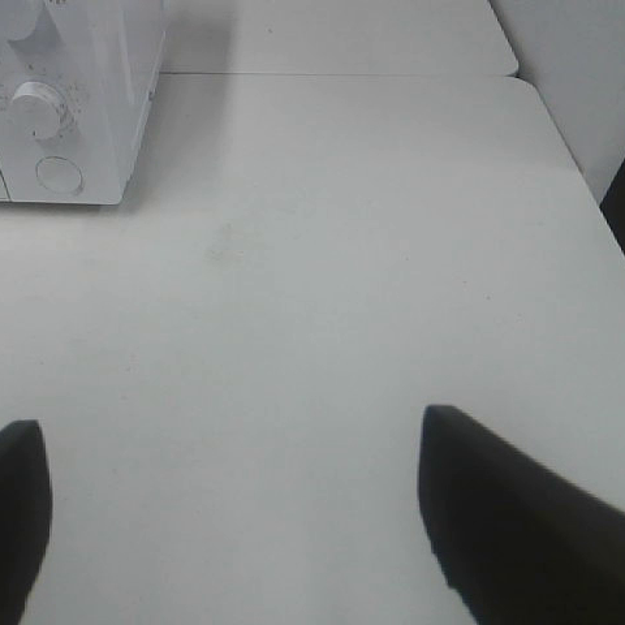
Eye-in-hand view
<question>How far across, left or right, is the white dial knob seen at column 38, row 110 from the jaws? Answer in a sentence.</question>
<answer>Measured sideways from the fingers, the position of the white dial knob seen at column 38, row 110 is 12 cm left.</answer>
<question>After going 50 cm forward, am I still short of the white dial knob seen at column 38, row 110?</question>
<answer>No</answer>
